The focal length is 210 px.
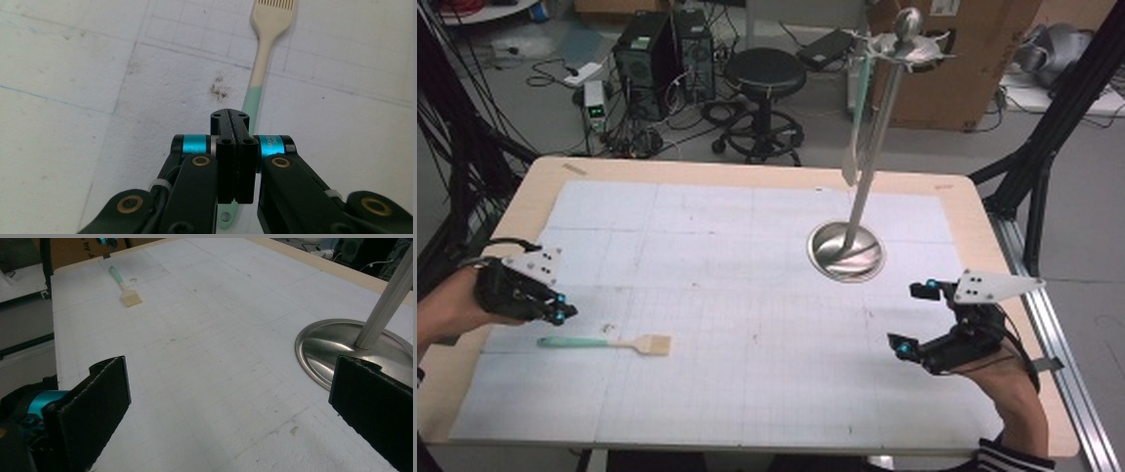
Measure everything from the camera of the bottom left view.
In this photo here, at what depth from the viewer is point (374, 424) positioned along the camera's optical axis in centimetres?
7.0

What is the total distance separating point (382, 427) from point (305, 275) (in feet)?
1.39

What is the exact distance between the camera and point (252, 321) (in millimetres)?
334

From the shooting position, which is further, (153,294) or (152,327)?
(153,294)

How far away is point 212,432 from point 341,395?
0.508 ft

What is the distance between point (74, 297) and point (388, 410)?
52.2 centimetres

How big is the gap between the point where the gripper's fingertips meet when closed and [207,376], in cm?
15.5

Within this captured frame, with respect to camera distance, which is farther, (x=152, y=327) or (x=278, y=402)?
(x=152, y=327)

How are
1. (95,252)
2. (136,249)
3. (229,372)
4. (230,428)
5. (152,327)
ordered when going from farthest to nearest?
(95,252) > (136,249) > (152,327) > (229,372) > (230,428)

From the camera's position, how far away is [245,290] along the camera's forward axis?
401mm

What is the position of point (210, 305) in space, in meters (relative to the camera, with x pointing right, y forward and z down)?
(0.008, 0.375, -0.086)

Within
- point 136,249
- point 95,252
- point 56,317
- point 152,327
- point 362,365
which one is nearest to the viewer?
point 362,365

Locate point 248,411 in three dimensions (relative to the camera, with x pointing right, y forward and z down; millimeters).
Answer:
(46, 229, 61)

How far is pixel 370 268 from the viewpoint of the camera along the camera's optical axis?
1.38 metres

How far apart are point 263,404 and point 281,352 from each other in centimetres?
8.6

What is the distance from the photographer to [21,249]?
2.08m

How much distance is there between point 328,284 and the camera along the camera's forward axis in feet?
1.28

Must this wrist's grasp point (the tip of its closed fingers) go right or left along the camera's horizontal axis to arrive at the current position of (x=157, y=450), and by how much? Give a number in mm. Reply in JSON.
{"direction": "left", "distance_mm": 57}

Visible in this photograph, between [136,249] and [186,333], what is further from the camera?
[136,249]

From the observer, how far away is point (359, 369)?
2.93 inches

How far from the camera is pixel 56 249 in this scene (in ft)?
5.17

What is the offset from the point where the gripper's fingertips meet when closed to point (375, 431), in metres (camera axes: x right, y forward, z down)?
(0.047, -0.043, 0.019)

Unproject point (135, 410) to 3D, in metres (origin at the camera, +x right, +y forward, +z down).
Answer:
(-0.081, 0.241, 0.063)

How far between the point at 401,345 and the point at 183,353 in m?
0.28

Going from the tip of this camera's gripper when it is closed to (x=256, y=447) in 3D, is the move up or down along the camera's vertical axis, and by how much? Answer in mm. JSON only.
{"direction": "down", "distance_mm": 83}

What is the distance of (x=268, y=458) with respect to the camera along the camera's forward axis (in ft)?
0.64

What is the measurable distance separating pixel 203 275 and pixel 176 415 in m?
0.33
